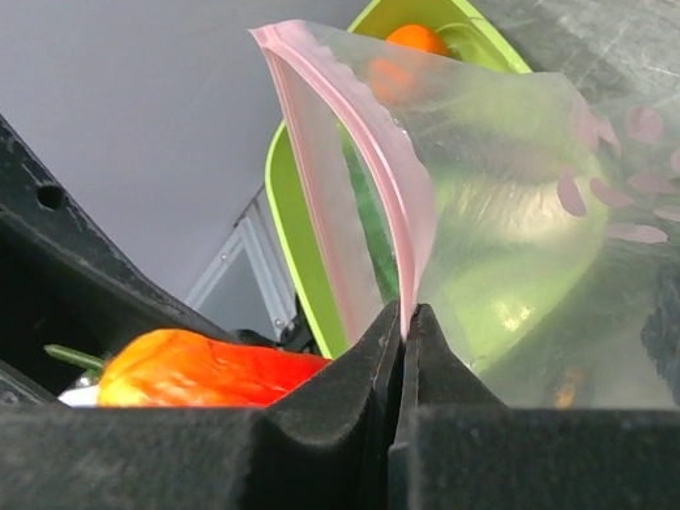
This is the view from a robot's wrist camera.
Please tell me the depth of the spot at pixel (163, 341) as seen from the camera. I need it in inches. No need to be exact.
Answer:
6 inches
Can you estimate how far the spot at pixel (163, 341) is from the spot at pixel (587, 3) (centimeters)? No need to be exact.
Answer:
45 centimeters
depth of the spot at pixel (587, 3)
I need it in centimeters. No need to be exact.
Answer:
45 centimeters
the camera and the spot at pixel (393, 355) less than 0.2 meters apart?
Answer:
yep
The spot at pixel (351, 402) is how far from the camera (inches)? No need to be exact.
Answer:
3 inches
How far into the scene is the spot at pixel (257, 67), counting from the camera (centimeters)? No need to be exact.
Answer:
64 centimeters
